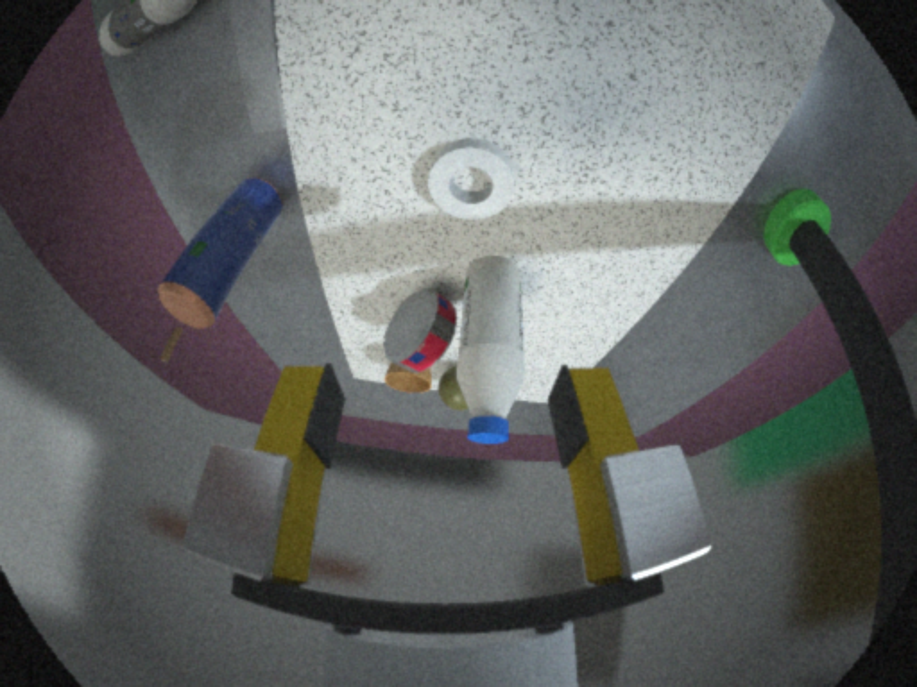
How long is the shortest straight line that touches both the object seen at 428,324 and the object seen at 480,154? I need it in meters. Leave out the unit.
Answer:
0.091
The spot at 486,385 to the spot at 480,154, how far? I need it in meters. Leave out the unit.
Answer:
0.162
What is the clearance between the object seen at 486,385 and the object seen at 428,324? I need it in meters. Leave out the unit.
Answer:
0.013
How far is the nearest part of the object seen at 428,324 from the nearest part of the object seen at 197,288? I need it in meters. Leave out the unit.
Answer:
0.162
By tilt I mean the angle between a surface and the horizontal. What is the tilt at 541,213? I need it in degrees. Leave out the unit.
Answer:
0
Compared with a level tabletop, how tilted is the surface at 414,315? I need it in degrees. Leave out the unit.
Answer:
90
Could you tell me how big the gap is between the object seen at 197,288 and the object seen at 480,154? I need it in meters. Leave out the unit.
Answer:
0.140
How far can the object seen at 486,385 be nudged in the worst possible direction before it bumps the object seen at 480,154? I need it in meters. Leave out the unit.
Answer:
0.056
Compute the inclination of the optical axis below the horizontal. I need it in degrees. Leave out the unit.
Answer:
32
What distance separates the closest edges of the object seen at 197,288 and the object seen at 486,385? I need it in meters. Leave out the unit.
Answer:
0.189
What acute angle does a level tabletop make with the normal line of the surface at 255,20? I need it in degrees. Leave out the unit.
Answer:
90
